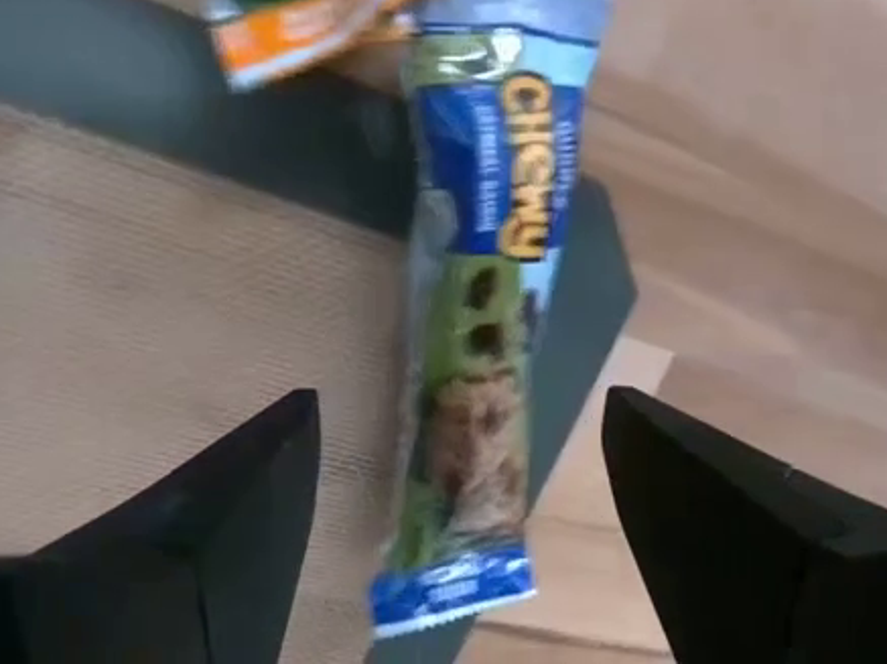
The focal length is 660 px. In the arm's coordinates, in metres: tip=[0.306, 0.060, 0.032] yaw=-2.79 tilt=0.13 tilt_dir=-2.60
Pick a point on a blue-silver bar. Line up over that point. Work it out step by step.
Blue-silver bar: at (480, 289)
Spot straight below the gripper: (436, 356)
Error right in the picture ~ 0.007 m
Error up in the picture ~ 0.014 m
Picture right, in the arm's axes = (cos(yaw), sin(yaw)) = (cos(-2.79), sin(-2.79)) = (-0.939, -0.344)
Picture up, in the arm's axes = (-sin(yaw), cos(yaw)) = (0.344, -0.939)
Move = error right * picture right + error up * picture up = 0.007 * (-0.939, -0.344) + 0.014 * (0.344, -0.939) = (-0.002, -0.016) m
New position = tip + move = (0.306, 0.060) + (-0.002, -0.016) = (0.304, 0.044) m
Length of the move = sqrt((-0.002)**2 + (-0.016)**2) = 0.016 m
Already lined up (within 0.02 m)? 0.016 < 0.02, so yes
